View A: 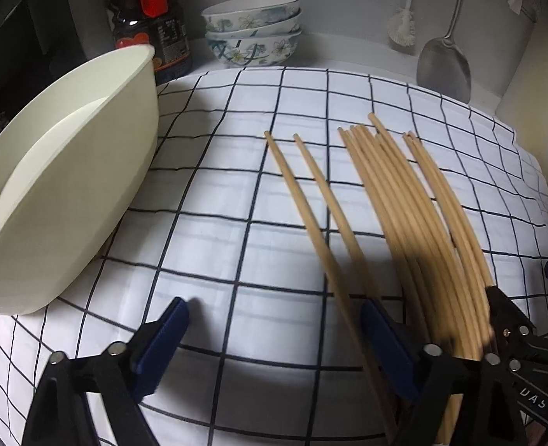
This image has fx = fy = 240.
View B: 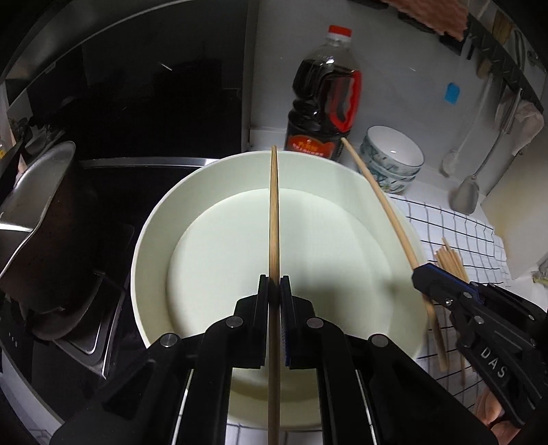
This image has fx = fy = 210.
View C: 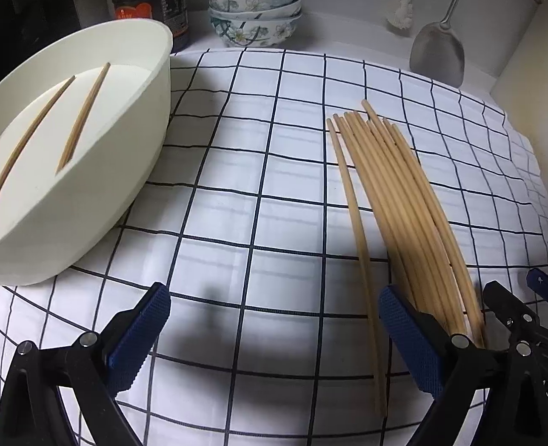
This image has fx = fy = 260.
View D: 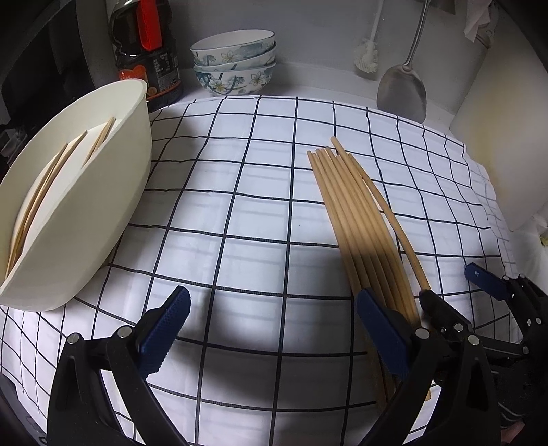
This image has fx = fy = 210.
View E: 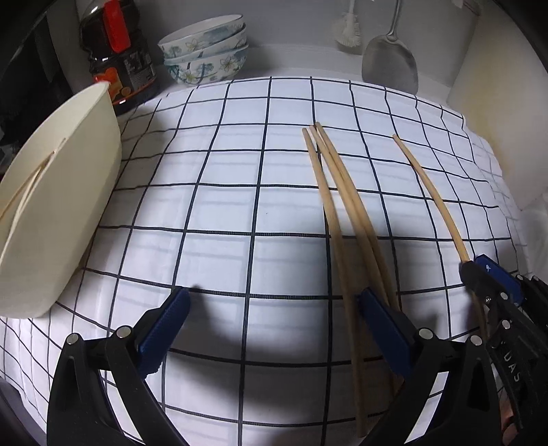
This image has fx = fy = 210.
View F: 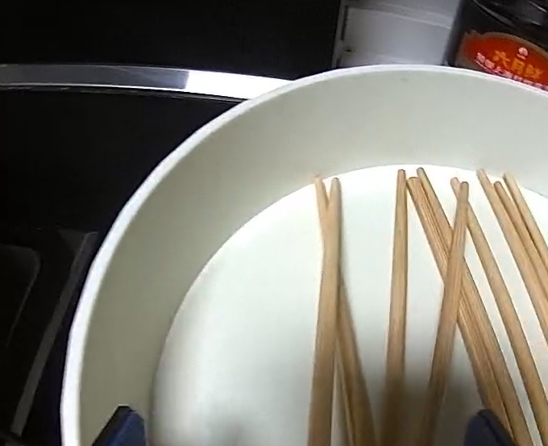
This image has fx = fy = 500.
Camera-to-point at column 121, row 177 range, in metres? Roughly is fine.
Close to 0.28 m.

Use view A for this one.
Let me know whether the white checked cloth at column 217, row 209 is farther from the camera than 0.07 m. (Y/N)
Y.

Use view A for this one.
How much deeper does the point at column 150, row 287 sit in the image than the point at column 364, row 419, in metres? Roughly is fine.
I'd say 0.04 m.

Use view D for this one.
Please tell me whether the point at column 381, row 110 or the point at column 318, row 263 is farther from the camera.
It would be the point at column 381, row 110.

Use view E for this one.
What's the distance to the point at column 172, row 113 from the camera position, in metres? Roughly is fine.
Close to 0.19 m.

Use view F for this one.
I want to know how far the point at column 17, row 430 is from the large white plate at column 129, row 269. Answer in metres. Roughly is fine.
Straight line: 0.10 m.

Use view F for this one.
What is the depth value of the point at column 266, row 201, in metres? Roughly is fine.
Approximately 0.23 m.

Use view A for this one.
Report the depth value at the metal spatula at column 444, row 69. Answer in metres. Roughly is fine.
Estimated at 0.20 m.

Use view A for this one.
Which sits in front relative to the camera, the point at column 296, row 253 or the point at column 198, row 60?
the point at column 296, row 253

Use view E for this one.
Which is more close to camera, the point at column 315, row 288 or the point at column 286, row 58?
The point at column 315, row 288 is the nearer one.

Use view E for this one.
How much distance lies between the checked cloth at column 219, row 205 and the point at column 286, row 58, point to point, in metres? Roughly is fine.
It's about 0.29 m.

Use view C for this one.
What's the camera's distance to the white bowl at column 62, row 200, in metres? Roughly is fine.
Around 0.09 m.

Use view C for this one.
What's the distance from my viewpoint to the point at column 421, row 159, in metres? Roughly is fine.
Somewhere near 0.22 m.

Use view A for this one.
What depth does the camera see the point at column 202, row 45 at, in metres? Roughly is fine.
Close to 0.28 m.

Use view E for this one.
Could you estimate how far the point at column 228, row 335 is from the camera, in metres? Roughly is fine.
It's roughly 0.10 m from the lens.

